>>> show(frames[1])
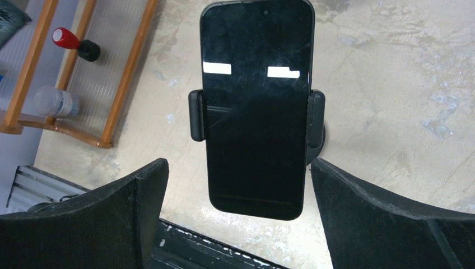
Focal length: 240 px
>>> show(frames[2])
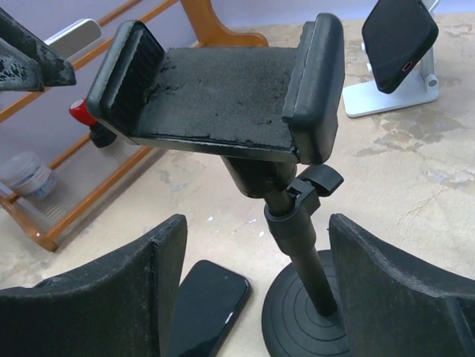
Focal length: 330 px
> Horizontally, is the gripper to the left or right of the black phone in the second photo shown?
left
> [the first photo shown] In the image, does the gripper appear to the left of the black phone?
Yes
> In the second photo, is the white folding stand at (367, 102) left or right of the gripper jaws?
right
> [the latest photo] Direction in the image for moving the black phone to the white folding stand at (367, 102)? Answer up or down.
down
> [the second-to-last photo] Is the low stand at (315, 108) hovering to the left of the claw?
No
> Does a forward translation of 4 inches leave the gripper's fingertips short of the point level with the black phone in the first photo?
No
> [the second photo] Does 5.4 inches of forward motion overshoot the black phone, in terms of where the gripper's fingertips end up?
No
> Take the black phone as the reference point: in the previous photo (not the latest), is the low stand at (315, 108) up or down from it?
down
